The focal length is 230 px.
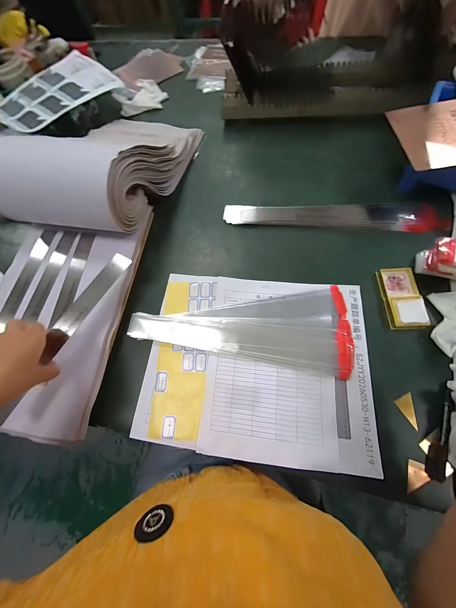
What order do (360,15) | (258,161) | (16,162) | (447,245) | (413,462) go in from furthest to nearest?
(360,15) > (258,161) > (16,162) > (447,245) > (413,462)

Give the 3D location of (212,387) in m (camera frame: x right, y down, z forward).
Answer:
(-0.026, 0.137, 0.383)

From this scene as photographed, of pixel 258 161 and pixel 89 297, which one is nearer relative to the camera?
pixel 89 297

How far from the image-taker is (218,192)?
521 mm

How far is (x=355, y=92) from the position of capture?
54.2cm

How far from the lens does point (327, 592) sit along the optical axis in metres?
0.182

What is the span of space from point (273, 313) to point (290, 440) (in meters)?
0.198

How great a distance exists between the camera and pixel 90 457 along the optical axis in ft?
3.307

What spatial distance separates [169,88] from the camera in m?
0.672

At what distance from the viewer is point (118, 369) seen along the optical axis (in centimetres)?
40.5

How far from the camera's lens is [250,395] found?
14.71 inches

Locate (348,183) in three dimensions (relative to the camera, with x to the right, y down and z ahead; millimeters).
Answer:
(256, -257, 495)

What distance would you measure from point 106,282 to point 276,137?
0.517 meters

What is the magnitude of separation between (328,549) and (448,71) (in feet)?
2.715

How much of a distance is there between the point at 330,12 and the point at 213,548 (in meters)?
1.271

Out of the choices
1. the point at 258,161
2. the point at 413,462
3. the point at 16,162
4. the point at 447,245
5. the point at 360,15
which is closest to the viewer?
the point at 413,462

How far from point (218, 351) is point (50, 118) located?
64.4 centimetres

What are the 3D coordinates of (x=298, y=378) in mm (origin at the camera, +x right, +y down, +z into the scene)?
(114, 120, 375)

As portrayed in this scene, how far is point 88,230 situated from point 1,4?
889 millimetres

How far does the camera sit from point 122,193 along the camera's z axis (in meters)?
0.391

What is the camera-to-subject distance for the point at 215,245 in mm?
478

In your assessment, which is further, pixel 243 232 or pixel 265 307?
pixel 243 232

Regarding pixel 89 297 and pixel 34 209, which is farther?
pixel 34 209
